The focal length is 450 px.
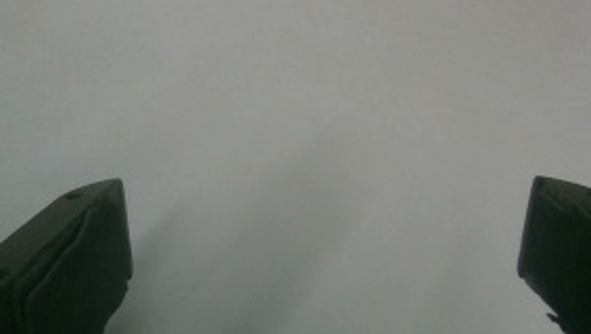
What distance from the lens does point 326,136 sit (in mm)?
157

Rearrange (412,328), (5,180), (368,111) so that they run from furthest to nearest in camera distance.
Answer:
(368,111) > (412,328) > (5,180)

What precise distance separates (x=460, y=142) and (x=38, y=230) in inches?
5.95

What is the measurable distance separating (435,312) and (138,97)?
115mm

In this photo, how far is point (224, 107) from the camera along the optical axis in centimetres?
14.8

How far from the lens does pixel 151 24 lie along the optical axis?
151 millimetres

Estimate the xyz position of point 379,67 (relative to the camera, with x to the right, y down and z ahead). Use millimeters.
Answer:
(32, -39, 179)

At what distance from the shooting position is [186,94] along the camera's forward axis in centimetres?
14.5

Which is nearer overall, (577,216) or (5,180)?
(577,216)

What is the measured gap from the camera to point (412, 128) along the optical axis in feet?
0.565

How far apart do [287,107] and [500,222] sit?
0.088 meters

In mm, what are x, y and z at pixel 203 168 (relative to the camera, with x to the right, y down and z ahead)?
(-28, 0, 137)

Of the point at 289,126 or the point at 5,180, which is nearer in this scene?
the point at 5,180

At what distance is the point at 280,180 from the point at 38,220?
0.081 meters

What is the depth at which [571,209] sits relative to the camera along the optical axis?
0.265ft

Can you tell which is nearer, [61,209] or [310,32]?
[61,209]

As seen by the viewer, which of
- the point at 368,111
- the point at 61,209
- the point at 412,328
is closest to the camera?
the point at 61,209

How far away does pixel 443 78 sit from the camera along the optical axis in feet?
0.618

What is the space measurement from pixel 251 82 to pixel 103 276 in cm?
9.3

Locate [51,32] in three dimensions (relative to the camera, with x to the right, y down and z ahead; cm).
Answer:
(-7.6, -4.2, 13.8)

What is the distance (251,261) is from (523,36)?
0.174 m

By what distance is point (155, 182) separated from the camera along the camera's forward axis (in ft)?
0.427

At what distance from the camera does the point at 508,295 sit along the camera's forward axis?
156mm
